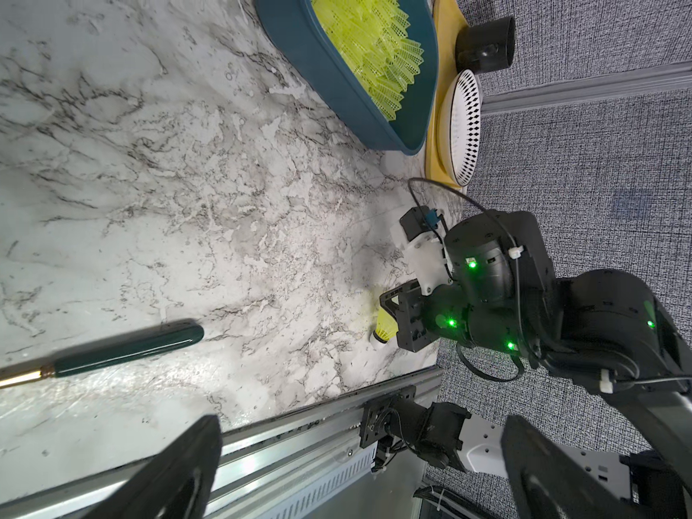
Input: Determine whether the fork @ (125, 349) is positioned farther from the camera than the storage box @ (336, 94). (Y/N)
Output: N
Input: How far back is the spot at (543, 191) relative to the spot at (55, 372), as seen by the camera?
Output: Just about 56.6 centimetres.
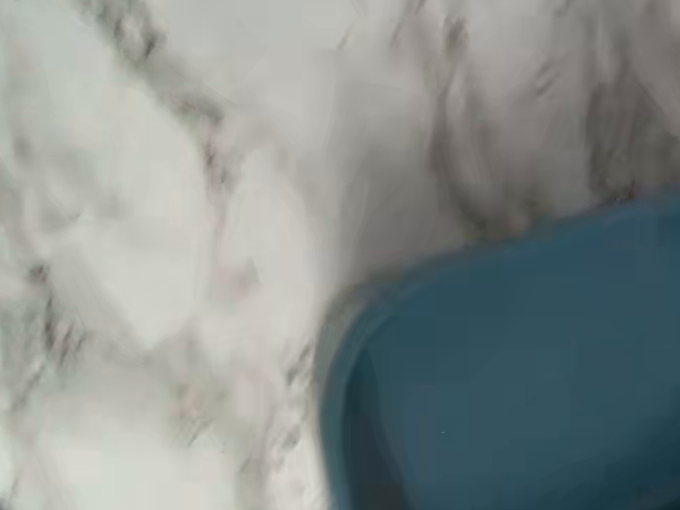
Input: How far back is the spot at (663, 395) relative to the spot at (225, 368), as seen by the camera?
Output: Just about 5.7 centimetres.
